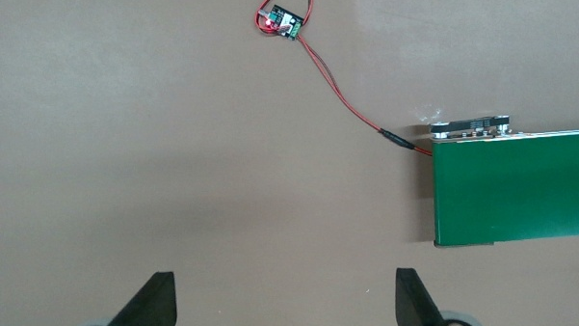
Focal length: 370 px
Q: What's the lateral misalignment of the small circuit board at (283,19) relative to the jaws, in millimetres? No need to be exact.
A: left: 31 mm
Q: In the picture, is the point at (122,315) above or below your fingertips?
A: below
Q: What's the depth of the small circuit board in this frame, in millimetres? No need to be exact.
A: roughly 546 mm
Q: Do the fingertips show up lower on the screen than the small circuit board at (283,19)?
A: yes
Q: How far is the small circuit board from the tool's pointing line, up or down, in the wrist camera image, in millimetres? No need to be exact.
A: up: 200 mm
